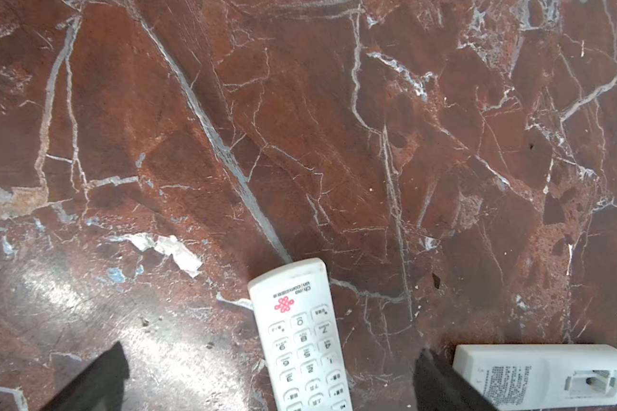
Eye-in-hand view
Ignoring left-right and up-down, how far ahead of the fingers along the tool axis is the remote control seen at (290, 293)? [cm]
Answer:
8.9
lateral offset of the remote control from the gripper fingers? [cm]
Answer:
right 1.6
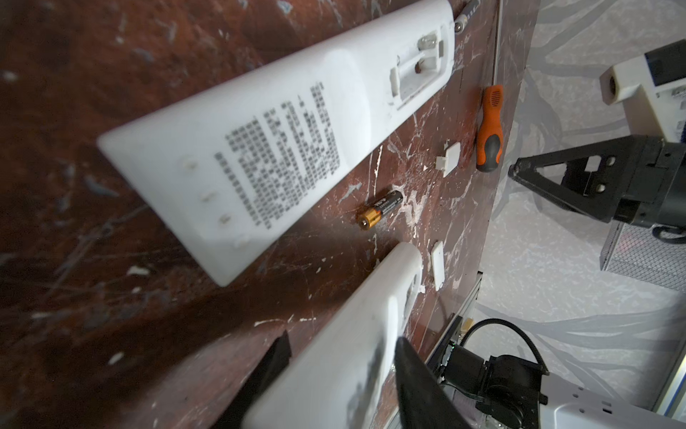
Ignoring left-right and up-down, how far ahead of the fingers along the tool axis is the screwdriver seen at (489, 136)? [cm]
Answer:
25.8
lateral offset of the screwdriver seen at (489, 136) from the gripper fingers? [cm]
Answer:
right 19.7
